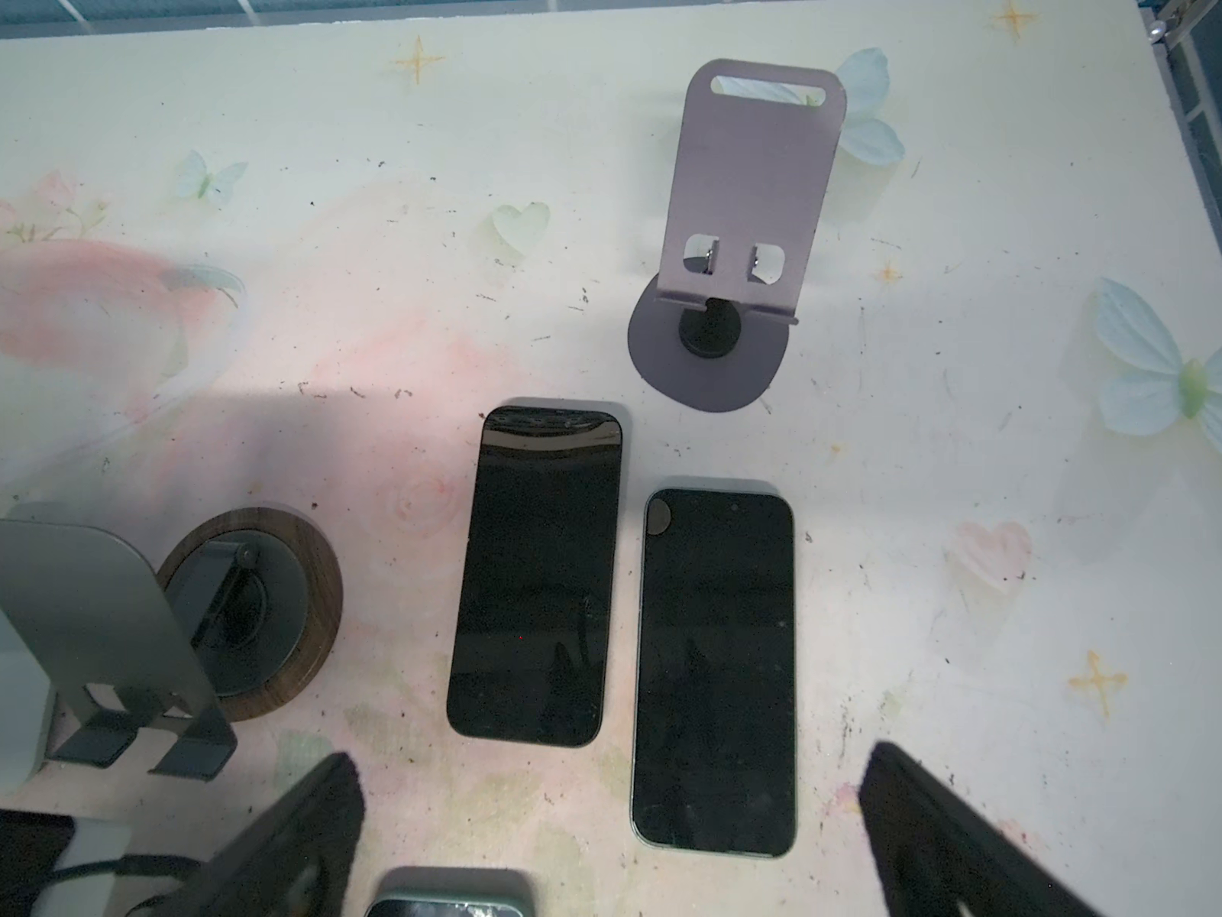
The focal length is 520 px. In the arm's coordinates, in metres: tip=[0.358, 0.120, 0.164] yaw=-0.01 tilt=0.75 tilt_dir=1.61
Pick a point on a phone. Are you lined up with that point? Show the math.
Phone: at (527, 676)
Where the gripper would land if lowered vertically: (612, 690)
Error right in the picture: about -0.039 m
Error up in the picture: about 0.007 m
Picture right, in the arm's axes = (cos(yaw), sin(yaw)) = (cos(-0.01), sin(-0.01)) = (1.000, -0.010)
Picture up, in the arm's axes = (-sin(yaw), cos(yaw)) = (0.010, 1.000)
Move = error right * picture right + error up * picture up = -0.039 * (1.000, -0.010) + 0.007 * (0.010, 1.000) = (-0.039, 0.007) m
Target = tip + move = (0.358, 0.120) + (-0.039, 0.007) = (0.319, 0.127) m
Length of the move = sqrt((-0.039)^2 + 0.007^2) = 0.040 m
Lined up (within 0.02 m)? 0.040 >= 0.02, so no
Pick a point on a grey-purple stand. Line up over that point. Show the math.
Grey-purple stand: at (741, 144)
Where the gripper would land if lowered vertically: (612, 690)
Error right in the picture: about 0.051 m
Error up in the picture: about 0.195 m
Picture right, in the arm's axes = (cos(yaw), sin(yaw)) = (cos(-0.01), sin(-0.01)) = (1.000, -0.010)
Picture up, in the arm's axes = (-sin(yaw), cos(yaw)) = (0.010, 1.000)
Move = error right * picture right + error up * picture up = 0.051 * (1.000, -0.010) + 0.195 * (0.010, 1.000) = (0.053, 0.194) m
Target = tip + move = (0.358, 0.120) + (0.053, 0.194) = (0.411, 0.314) m
Length of the move = sqrt(0.053^2 + 0.194^2) = 0.201 m
Lined up before the move (within 0.02 m)? 0.201 >= 0.02, so no
